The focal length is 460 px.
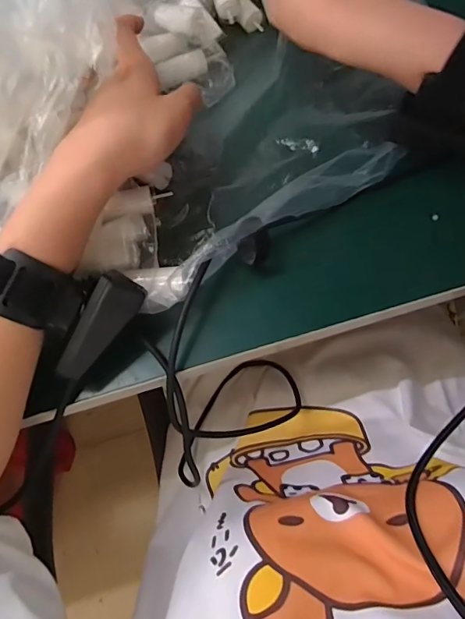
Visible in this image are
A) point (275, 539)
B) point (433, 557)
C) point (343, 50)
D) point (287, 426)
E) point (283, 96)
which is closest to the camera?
point (433, 557)

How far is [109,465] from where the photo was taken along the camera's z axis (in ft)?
3.416

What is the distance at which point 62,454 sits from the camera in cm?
100.4

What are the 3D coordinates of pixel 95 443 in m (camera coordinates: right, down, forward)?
(-0.315, 0.310, 1.067)

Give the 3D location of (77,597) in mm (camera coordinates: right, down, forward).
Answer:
(-291, 541, 870)

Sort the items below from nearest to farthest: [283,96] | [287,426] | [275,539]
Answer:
[275,539], [283,96], [287,426]

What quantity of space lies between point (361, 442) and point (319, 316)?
0.128 meters

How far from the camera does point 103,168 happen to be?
0.255 m

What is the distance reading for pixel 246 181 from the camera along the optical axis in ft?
1.149

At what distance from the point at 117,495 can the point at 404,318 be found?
777 millimetres

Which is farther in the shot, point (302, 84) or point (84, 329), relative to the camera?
point (302, 84)

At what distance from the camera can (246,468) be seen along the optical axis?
15.81 inches

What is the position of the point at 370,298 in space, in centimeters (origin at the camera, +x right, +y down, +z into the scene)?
(11.0, -0.9, 36.7)

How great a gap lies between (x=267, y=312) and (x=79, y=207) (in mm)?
154

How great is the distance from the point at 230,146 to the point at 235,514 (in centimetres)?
27.4

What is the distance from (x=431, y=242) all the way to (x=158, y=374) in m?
0.231

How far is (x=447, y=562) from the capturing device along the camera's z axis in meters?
0.234

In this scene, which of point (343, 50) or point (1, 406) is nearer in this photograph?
point (1, 406)

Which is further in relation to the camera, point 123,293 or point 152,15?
point 152,15

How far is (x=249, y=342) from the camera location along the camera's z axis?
0.340 m

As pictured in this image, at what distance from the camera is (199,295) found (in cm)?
33.7

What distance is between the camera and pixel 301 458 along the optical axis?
1.321 ft

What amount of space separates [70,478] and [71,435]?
92 mm
